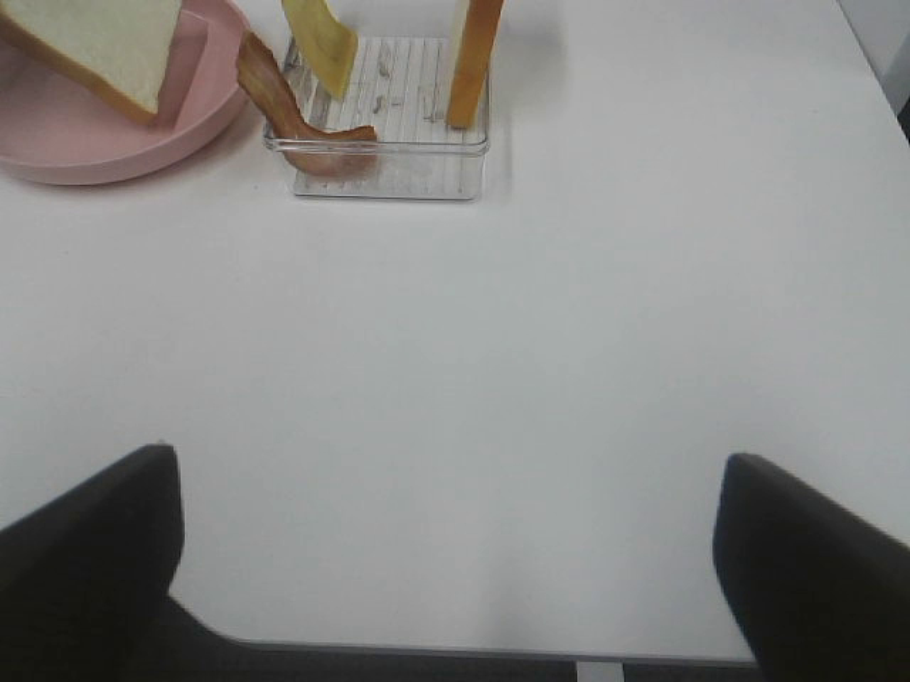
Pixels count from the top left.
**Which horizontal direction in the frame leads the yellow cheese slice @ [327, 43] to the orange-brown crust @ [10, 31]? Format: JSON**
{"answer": "left"}

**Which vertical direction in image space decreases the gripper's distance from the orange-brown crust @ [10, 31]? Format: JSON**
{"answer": "up"}

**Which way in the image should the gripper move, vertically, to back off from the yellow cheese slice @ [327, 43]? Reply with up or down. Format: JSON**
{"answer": "down"}

